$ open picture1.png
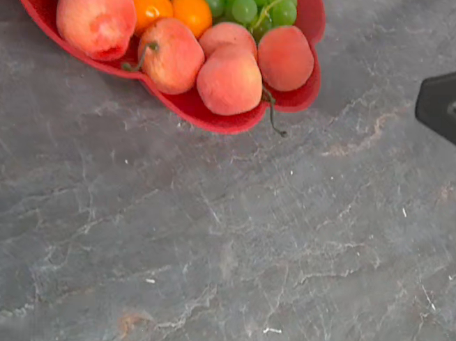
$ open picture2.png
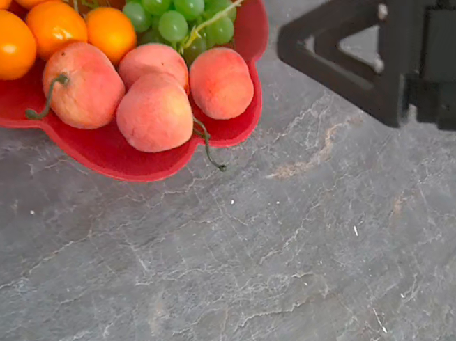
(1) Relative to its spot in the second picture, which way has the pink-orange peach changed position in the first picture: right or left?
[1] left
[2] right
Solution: 2
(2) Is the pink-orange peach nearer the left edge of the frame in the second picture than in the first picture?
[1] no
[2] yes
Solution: 2
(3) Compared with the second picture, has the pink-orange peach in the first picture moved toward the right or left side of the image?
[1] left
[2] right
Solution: 2
